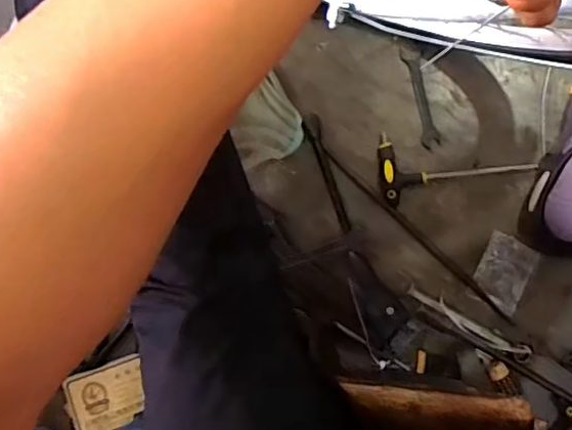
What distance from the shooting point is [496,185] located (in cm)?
79.1

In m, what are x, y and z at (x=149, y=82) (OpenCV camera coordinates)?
(-0.037, -0.036, 0.161)

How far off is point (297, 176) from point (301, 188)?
0.71 inches

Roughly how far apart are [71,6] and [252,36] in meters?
0.051

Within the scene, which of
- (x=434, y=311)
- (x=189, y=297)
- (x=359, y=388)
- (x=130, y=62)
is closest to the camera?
(x=130, y=62)

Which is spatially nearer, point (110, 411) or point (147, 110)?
point (147, 110)

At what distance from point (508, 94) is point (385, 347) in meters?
0.380

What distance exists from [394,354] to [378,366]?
0.027 meters

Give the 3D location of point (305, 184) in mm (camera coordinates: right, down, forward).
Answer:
(27, -41, 811)

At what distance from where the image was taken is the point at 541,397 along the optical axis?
0.799m

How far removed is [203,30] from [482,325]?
71.9 cm

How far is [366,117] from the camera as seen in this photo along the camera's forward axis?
31.96 inches

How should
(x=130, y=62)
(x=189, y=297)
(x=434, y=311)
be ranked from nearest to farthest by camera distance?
(x=130, y=62), (x=189, y=297), (x=434, y=311)

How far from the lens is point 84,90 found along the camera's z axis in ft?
0.525

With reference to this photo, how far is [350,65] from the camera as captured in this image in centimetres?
81.6

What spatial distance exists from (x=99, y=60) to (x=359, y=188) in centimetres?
65.4

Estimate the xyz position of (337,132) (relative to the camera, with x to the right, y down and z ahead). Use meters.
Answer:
(0.071, -0.113, 0.810)

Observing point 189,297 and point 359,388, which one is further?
point 359,388

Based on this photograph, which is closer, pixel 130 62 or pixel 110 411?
pixel 130 62

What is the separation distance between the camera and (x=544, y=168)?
2.570 feet

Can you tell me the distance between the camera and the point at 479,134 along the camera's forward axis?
0.798 m

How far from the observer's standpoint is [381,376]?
2.600 feet

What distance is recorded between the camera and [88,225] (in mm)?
178
